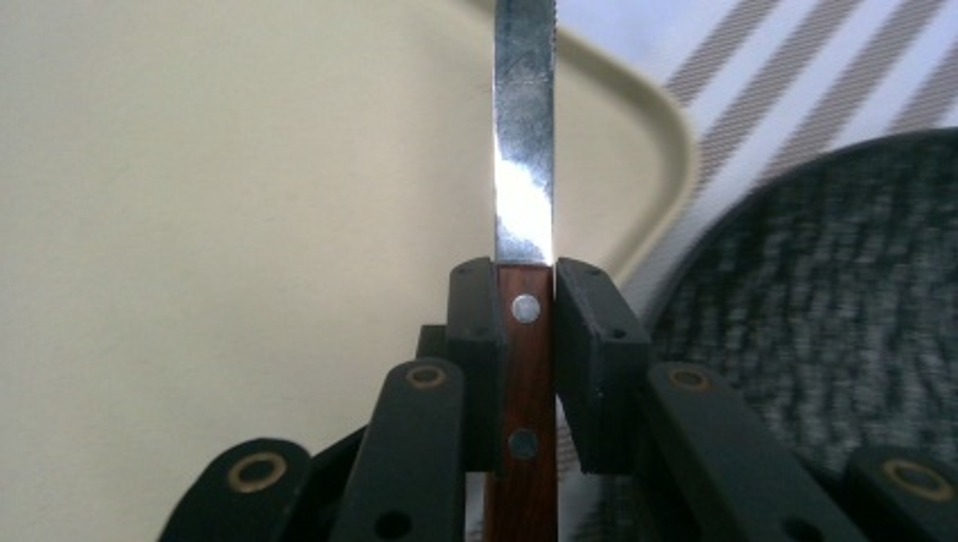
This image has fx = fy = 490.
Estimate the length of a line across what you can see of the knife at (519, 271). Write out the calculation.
True size ≈ 1.1 cm
Endpoints: (498, 271), (552, 271)
Apparent size = 552 - 498 = 54 px
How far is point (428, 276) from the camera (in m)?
0.165
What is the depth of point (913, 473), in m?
0.056
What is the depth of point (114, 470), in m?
0.157
